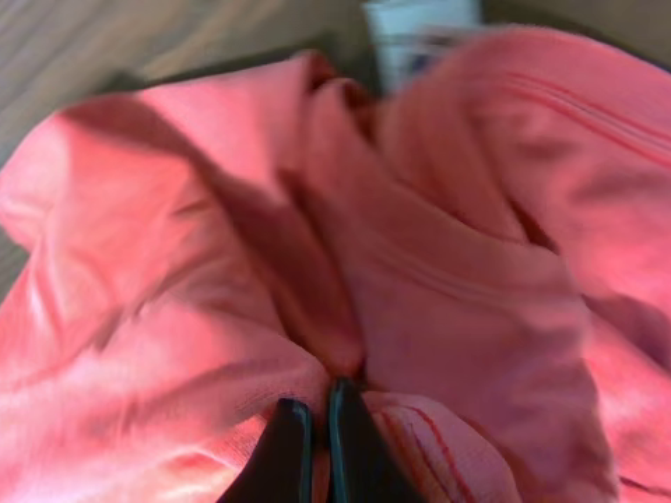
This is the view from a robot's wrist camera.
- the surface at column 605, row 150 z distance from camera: 14.0 centimeters
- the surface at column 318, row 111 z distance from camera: 15.7 centimeters
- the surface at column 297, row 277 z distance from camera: 15.6 centimeters
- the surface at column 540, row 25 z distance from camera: 14.6 centimeters
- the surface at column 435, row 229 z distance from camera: 14.7 centimeters
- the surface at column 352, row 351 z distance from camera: 15.1 centimeters
